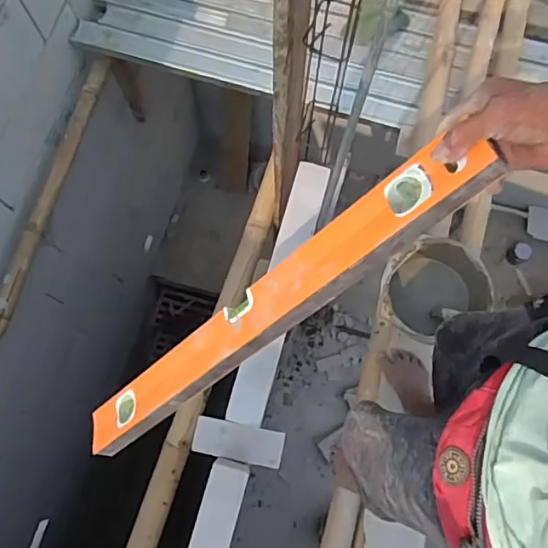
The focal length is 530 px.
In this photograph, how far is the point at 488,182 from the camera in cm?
43.7

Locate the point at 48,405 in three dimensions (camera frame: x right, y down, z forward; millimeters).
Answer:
(-1006, 587, 2389)

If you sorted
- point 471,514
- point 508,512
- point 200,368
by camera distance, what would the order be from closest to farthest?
point 508,512, point 471,514, point 200,368

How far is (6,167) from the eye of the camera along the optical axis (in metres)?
1.53

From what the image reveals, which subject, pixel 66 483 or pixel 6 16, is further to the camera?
pixel 66 483

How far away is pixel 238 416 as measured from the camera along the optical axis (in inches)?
47.23

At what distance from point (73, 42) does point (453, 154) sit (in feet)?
5.09

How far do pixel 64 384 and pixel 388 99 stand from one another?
1890 mm

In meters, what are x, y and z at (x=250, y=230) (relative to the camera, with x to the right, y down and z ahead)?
(-0.068, -0.127, 1.547)

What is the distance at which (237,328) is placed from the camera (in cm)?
57.0

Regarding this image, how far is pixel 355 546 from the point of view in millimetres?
1210

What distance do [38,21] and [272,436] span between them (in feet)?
4.15

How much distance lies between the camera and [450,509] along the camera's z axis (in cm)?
51.3

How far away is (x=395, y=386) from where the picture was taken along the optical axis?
50.80 inches

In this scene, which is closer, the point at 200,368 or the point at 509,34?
the point at 200,368

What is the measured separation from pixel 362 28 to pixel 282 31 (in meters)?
1.00

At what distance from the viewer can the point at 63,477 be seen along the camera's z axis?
7.815 ft

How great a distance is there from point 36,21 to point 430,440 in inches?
57.68

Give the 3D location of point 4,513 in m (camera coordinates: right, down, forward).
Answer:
(-1.078, 0.959, 2.141)

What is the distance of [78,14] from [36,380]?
1.54 metres

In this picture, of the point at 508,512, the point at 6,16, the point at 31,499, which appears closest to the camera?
the point at 508,512

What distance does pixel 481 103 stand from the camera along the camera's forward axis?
44.2cm

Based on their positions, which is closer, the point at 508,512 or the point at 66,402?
the point at 508,512
